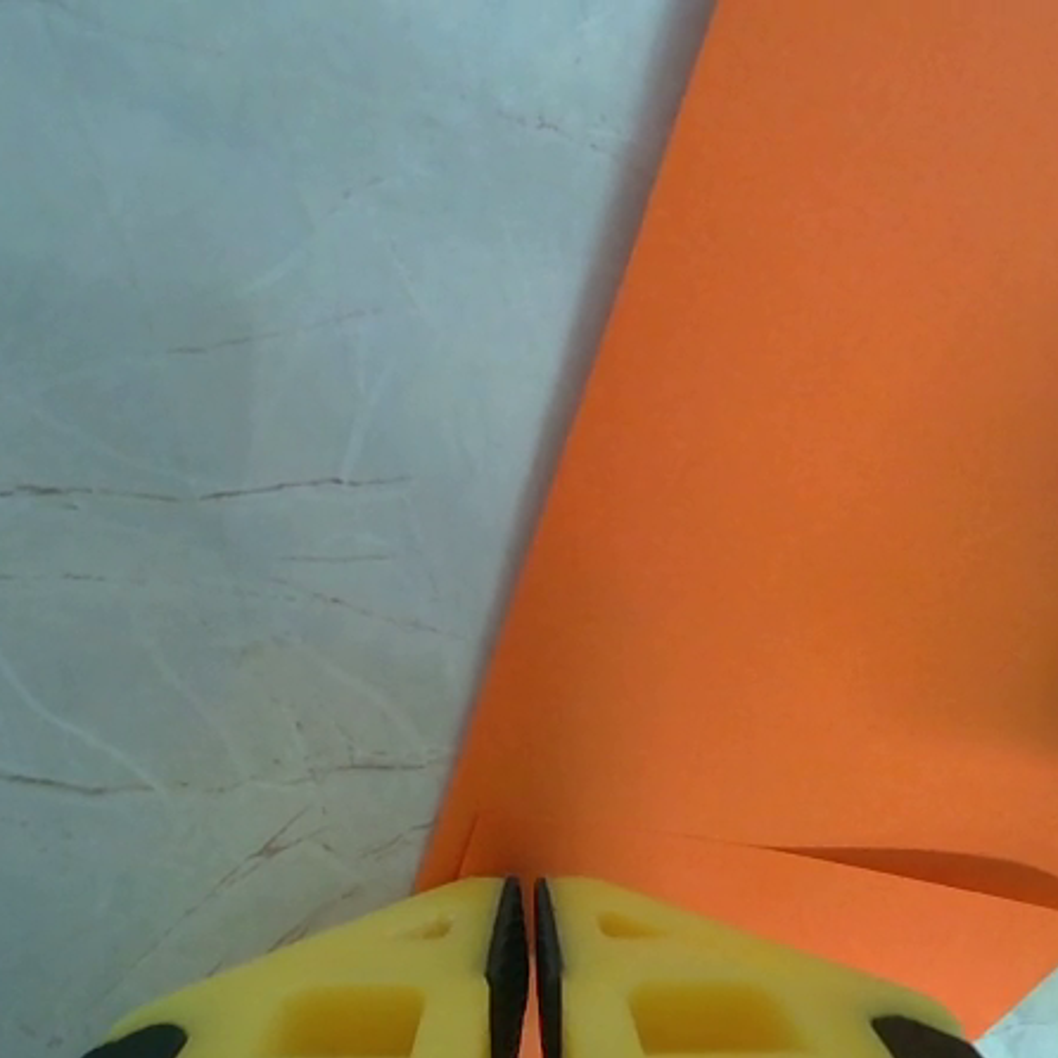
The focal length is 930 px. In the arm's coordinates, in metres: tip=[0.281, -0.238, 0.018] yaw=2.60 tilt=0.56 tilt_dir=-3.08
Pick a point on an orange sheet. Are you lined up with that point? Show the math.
Orange sheet: at (959, 266)
Going straight down, the gripper lands at: (517, 918)
Error right in the image ≈ 0.054 m
Error up in the image ≈ 0.067 m
Image right, in the arm's axes = (cos(yaw), sin(yaw)) = (cos(2.60), sin(2.60)) = (-0.857, 0.516)
Image up, in the arm's axes = (-sin(yaw), cos(yaw)) = (-0.516, -0.857)
Move = error right × image right + error up × image up = 0.054 × (-0.857, 0.516) + 0.067 × (-0.516, -0.857) = (-0.081, -0.030) m
Goal = tip + move = (0.281, -0.238) + (-0.081, -0.030) = (0.200, -0.268) m
Distance to move = √((-0.081)² + (-0.030)²) = 0.086 m
Lined up (within 0.02 m)? 0.086 ≥ 0.02, so no
